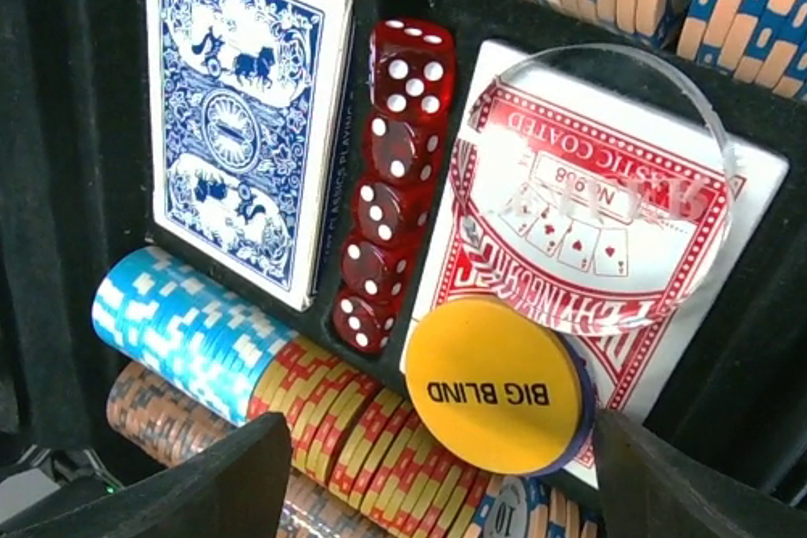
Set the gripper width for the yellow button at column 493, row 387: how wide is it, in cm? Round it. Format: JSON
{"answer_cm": 5}
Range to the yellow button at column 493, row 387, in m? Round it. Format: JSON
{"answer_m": 0.15}
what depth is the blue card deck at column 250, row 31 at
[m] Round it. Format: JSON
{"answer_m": 0.16}
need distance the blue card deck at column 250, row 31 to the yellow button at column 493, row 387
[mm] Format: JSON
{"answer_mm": 107}
